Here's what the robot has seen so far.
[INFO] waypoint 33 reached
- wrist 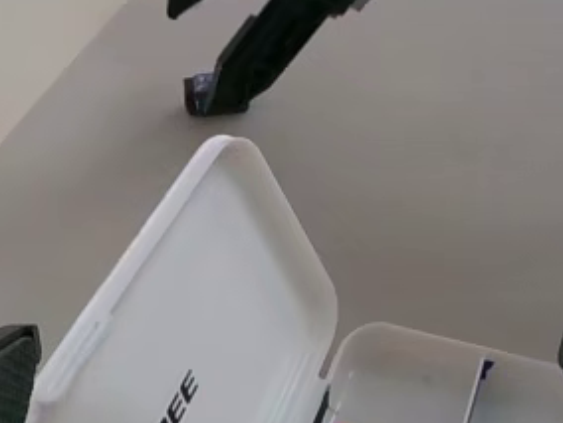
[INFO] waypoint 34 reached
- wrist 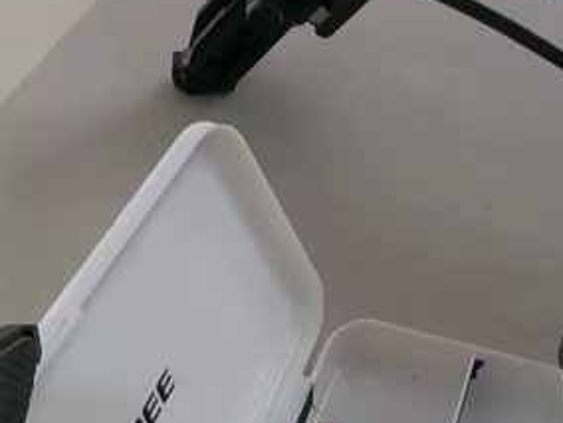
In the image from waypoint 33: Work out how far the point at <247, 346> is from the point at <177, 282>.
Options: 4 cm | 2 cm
4 cm
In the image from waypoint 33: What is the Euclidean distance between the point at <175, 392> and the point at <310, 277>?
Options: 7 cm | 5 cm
7 cm
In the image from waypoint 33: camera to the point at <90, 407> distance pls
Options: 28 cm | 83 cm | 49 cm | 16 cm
16 cm
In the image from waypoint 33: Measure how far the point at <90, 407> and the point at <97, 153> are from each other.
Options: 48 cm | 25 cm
25 cm
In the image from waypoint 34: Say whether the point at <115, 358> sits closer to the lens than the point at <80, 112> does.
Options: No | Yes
Yes
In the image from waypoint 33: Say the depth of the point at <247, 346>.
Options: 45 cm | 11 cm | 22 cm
22 cm
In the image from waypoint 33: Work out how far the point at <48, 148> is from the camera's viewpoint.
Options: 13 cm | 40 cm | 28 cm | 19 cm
40 cm
